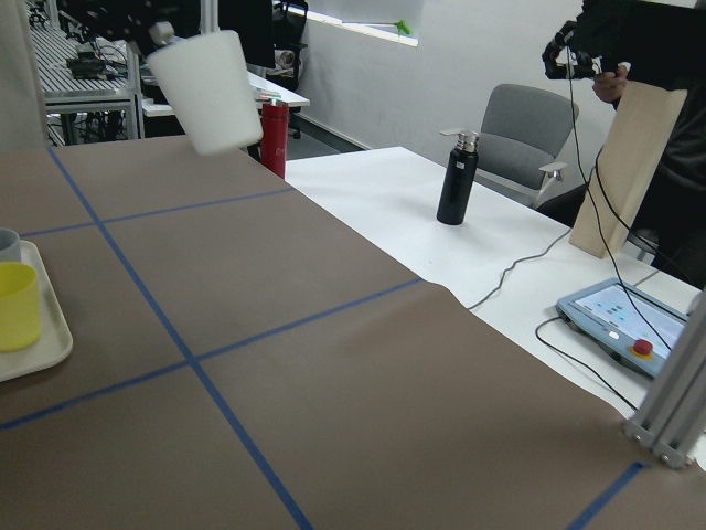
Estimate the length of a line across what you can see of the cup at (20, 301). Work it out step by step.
Physical size ≈ 10.0 cm
Edge pixels: (20, 263), (20, 348)
Size in the image = 348 − 263 = 85 px
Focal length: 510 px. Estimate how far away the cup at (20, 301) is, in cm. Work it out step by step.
Distance from the camera = focal length × physical size ÷ size in the image = 510 × 10.0 ÷ 85 = 60.0 cm
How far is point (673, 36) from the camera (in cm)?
101.5
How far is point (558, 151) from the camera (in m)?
2.363
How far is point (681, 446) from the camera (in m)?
0.550
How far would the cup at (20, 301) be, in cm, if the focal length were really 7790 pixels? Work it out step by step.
Distance from the camera = focal length × physical size ÷ size in the image = 7790 × 10.0 ÷ 85 = 916.5 cm
